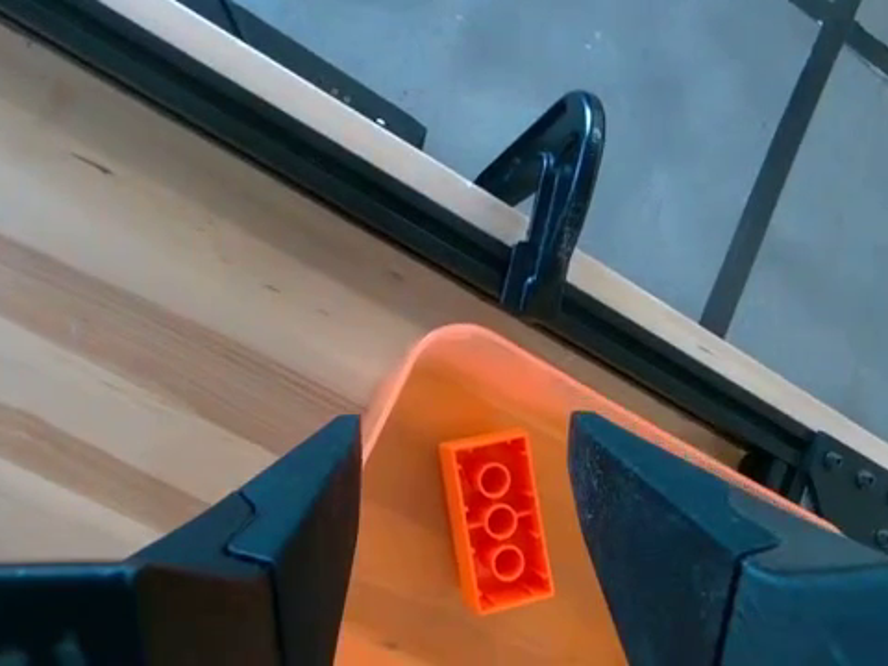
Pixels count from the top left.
With the gripper opened to 1.5 centimeters, will the orange block at (496,520) fit between the fingers? Write 1 for yes and 0 for no. -> 0
If you measured the orange block at (496,520) with a tape, what would you get along its longest side? Reply in plain English. -> A ruler laid along the orange block at (496,520) would read about 6.6 centimeters.
how far is it the orange tray at (470,387) to the orange block at (496,520)
Reply in plain English. -> Measured in 3D, the distance from the orange tray at (470,387) to the orange block at (496,520) is 5.5 centimeters.
